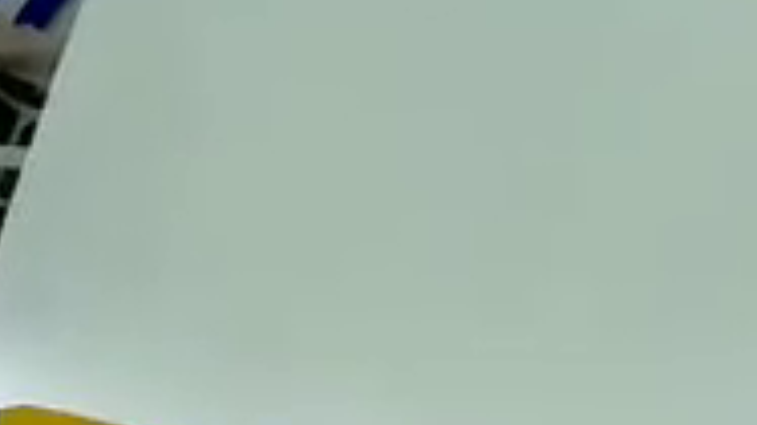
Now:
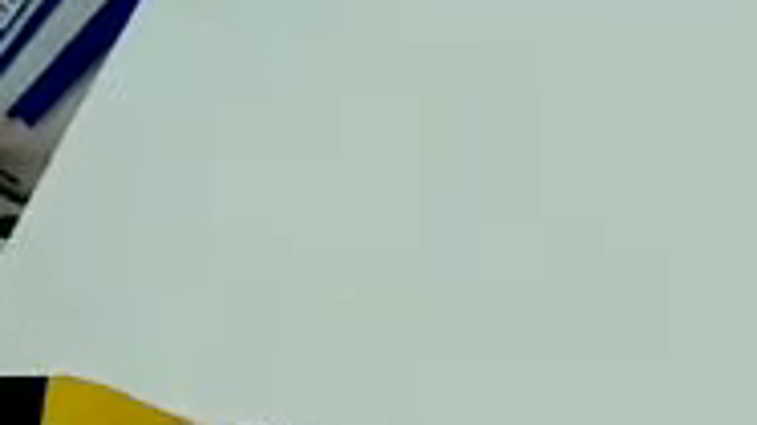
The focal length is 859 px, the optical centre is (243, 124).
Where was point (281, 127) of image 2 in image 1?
[324, 0]
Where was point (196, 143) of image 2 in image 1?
[217, 31]
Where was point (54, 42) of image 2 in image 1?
out of view
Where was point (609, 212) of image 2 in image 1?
out of view
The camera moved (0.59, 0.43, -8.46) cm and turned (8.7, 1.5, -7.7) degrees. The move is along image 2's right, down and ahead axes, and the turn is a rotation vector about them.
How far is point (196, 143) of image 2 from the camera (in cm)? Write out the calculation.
In image 1: (217, 31)
Lens distortion: small
Corrected for the turn = (217, 31) rotated by (-8.7, -1.5, 7.7) degrees = (199, 157)
Shift in y = 157 - 143 = 14 px
Pixels from centre = 157 - 124 = 33 px
Depth = (focal length * move down - pixels from centre * move ahead) / shift = (859 * 0.43 - 33 * (-8.46)) / 14 = (369.37 - (-279.18)) / 14 = 648.55 / 14 = 46.3 cm
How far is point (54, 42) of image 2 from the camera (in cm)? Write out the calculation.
In image 1: out of view, so can't triangulate
Estimated depth: about 361.6 cm
